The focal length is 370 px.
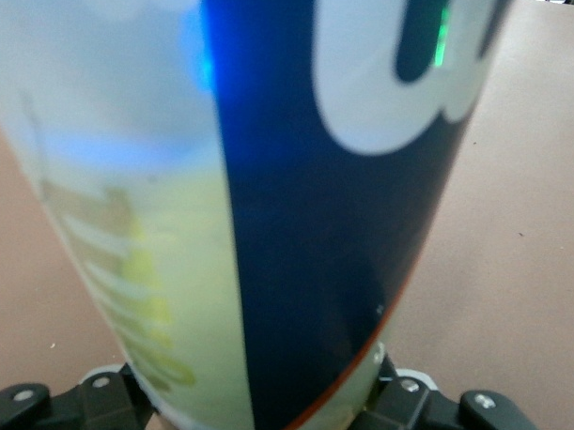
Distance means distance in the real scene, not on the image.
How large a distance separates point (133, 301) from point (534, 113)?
48.5 cm

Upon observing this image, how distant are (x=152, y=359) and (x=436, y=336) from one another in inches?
6.68

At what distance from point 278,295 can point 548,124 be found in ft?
1.493

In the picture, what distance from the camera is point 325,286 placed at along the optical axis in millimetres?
65

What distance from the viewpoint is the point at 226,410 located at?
85mm

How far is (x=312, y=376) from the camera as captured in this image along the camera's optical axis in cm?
8.3

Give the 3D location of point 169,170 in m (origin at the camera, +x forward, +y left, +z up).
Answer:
(0.047, 0.015, 0.006)

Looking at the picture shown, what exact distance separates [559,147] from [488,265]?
0.671ft

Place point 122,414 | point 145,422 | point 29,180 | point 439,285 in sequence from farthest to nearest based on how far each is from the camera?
point 29,180
point 439,285
point 145,422
point 122,414

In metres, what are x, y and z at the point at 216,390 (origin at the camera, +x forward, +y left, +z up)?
(0.080, 0.016, -0.039)

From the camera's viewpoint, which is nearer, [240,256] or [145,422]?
[240,256]

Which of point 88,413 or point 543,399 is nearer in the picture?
point 88,413

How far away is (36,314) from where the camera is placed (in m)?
0.205

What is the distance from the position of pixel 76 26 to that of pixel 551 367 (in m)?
0.245

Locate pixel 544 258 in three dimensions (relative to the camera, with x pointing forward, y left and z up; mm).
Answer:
(248, -178, -30)

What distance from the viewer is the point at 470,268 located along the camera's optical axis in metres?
0.240

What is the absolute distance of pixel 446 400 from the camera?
0.109m

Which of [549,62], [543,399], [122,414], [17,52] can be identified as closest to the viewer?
[17,52]

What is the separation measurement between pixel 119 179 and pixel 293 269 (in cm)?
2.9

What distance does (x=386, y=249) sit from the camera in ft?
0.227

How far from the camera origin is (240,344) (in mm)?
68

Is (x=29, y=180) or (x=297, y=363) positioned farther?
(x=29, y=180)

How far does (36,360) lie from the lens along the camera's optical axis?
0.608 ft
